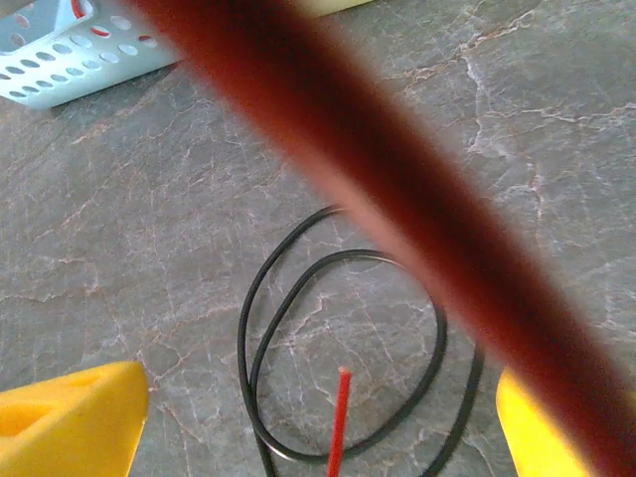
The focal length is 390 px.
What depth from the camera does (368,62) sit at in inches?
6.60

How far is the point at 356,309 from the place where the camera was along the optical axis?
0.148m

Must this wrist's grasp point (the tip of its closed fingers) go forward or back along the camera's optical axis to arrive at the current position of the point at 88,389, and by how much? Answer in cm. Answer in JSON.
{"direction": "back", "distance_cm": 1.8}

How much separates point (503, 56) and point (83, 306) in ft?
0.783

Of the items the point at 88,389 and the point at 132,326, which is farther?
the point at 132,326

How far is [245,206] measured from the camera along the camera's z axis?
0.593 ft

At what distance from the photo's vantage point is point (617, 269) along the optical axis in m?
0.115

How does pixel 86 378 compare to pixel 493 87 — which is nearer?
pixel 86 378

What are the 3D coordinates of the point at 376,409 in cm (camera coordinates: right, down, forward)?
(1.9, 6.2, 13.8)

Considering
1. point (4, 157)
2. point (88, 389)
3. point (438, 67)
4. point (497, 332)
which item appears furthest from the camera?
point (4, 157)

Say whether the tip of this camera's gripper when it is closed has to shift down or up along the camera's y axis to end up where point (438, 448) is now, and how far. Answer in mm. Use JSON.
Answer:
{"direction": "down", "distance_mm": 35}

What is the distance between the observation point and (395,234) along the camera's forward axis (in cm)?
14.8

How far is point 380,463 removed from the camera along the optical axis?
13.3 cm

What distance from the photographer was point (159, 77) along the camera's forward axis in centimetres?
22.7

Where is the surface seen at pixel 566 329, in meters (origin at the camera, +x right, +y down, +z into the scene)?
(0.075, 0.029, 0.118)

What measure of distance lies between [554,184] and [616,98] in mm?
33

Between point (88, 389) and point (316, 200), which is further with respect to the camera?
point (316, 200)

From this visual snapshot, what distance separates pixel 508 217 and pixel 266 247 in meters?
0.097

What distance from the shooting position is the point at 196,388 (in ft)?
0.566

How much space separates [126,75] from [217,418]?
0.196m

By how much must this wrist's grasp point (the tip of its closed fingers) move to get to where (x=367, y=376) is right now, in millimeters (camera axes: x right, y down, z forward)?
(16, 16, 48)

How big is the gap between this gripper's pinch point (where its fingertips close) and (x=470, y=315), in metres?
0.063

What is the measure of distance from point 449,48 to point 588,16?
0.046 meters

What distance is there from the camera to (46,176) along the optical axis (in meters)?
0.259

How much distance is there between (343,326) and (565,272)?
0.077m

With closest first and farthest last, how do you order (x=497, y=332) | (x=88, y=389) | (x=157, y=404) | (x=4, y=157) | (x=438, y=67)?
(x=88, y=389), (x=497, y=332), (x=438, y=67), (x=157, y=404), (x=4, y=157)

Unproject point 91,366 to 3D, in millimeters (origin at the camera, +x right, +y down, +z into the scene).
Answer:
(-122, 69, 204)
